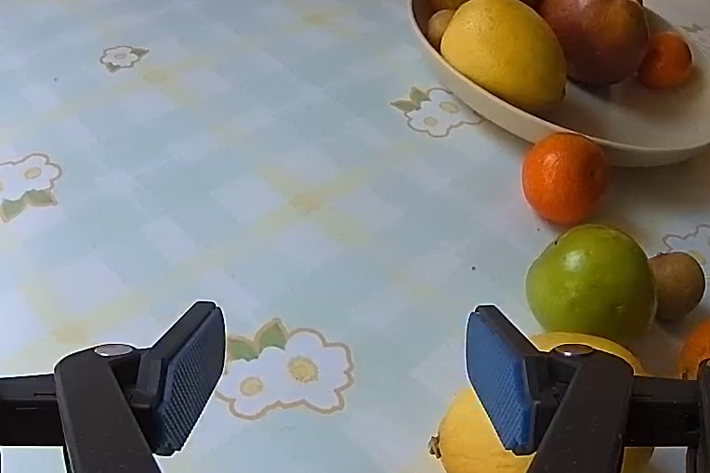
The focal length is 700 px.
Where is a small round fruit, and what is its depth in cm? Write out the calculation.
Location: (566, 168)
Endpoints: (536, 213), (590, 139)
Apparent span = √((590 − 536)² + (213 − 139)²) = 92 px
Actual span ≈ 3.9 cm
Depth = focal length × actual span / apparent span = 700 × 3.9 / 92 = 29.7 cm
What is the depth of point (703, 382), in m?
0.09
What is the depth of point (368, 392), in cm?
21.6
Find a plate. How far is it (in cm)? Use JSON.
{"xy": [643, 126], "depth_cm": 35.6}
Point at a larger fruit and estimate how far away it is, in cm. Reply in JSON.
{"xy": [591, 282], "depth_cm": 21.6}
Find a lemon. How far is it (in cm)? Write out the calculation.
Location: (498, 43)
Endpoints: (453, 16), (565, 82)
Apparent span = √((565 − 453)² + (82 − 16)²) = 130 px
Actual span ≈ 6.2 cm
Depth = focal length × actual span / apparent span = 700 × 6.2 / 130 = 33.4 cm
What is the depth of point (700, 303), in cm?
26.6
